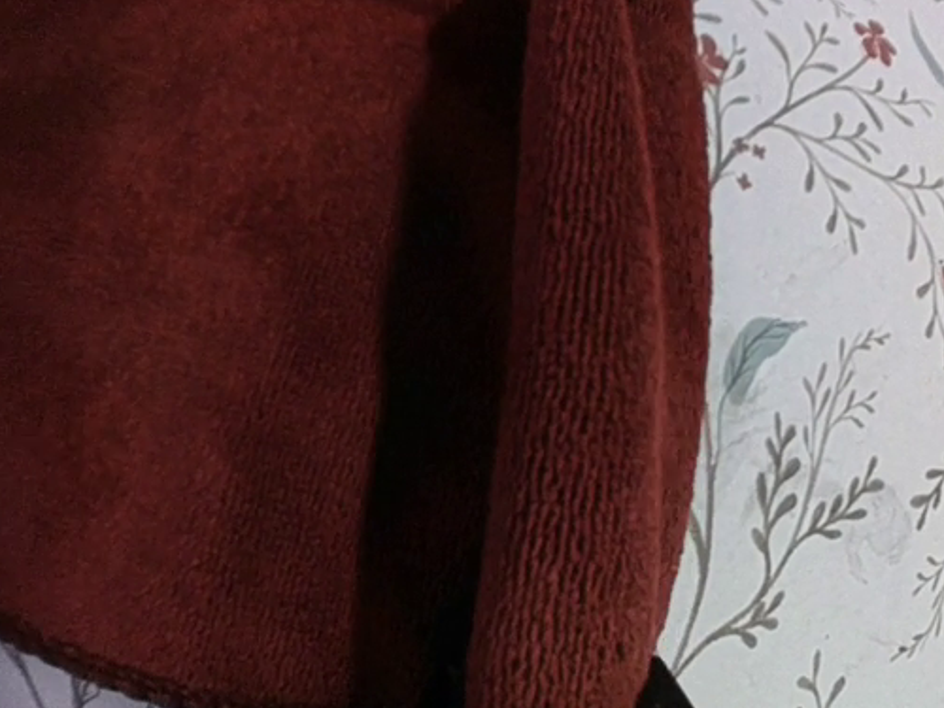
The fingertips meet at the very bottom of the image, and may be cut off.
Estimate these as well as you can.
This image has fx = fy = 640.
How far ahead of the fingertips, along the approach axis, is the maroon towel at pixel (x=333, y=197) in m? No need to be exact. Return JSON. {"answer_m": 0.03}
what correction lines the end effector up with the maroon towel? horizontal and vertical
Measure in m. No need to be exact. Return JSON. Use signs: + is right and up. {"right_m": -0.03, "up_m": 0.07}
